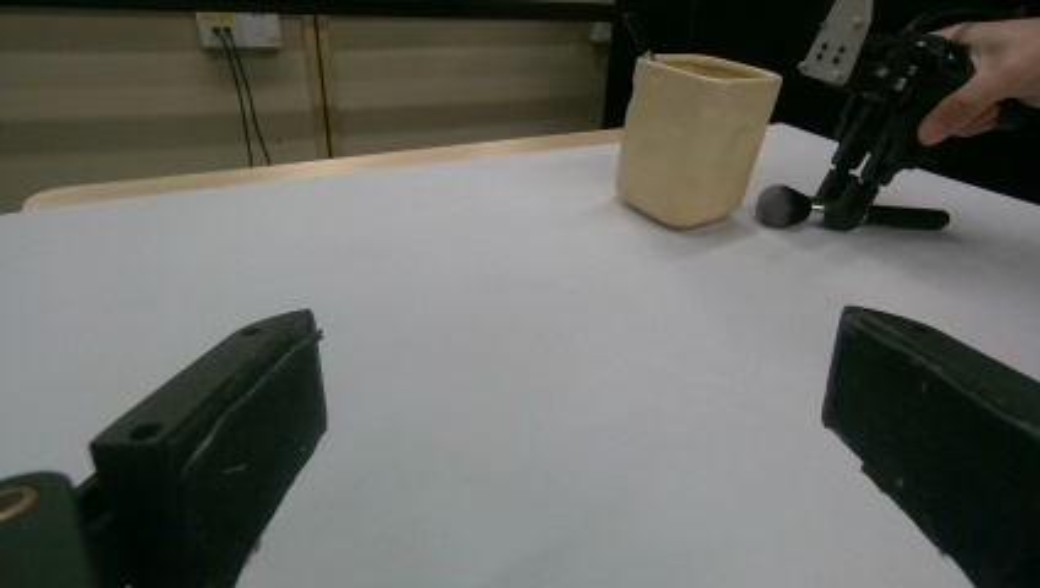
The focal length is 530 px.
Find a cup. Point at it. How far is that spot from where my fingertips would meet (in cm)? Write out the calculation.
Where the fingertips would meet: at (566, 329), depth ≈ 11.4 cm
Cup: at (702, 104), depth ≈ 34.1 cm
Ahead = object depth - fingertip depth = 34.1 - 11.4 = 22.7 cm
Right of the fingertips ≈ 10.7 cm
Down from the fingertips ≈ -13.0 cm
Total distance = √(ahead² + right² + down²) = √(22.7² + 10.7² + (-13.0)²) = 28.3 cm
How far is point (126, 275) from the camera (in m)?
0.291
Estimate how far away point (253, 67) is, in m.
1.272
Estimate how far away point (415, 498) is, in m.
0.191
